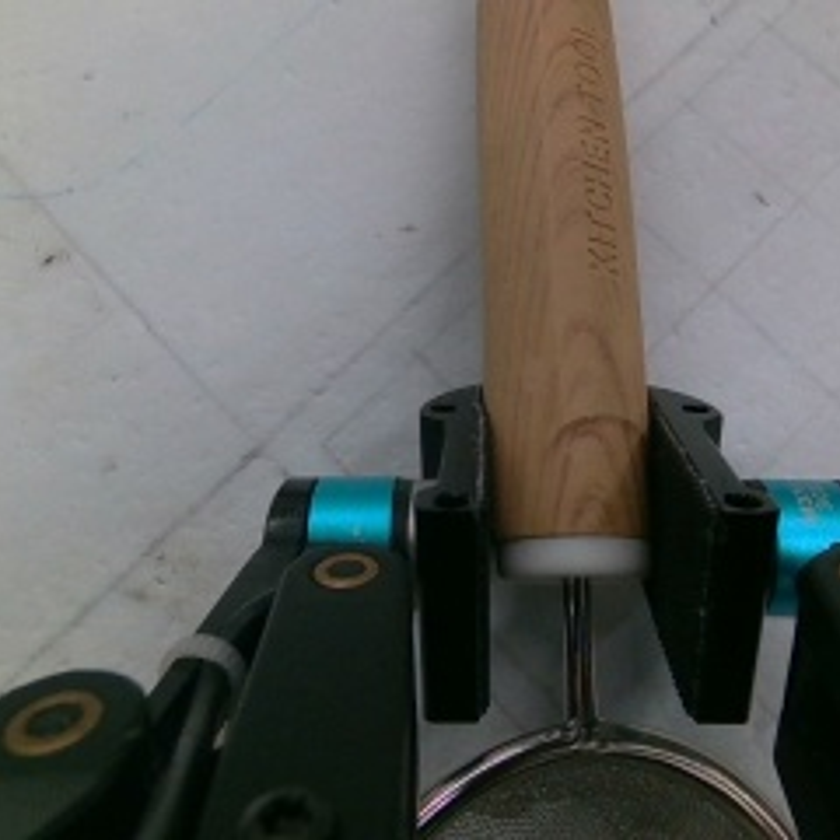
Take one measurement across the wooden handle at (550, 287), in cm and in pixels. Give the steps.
Actual size ~ 1.7 cm
Endpoints: (487, 290), (634, 285)
Apparent size = sqrt((634 - 487)**2 + (290 - 285)**2) = 147 px
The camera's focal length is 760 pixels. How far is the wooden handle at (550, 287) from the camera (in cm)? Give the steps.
Distance = focal length * actual size / apparent size = 760 * 1.7 / 147 = 8.8 cm
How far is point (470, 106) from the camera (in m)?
0.125
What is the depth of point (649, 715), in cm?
10.3
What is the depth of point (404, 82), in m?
0.126
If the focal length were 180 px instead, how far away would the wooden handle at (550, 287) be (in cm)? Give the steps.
Distance = focal length * actual size / apparent size = 180 * 1.7 / 147 = 2.1 cm
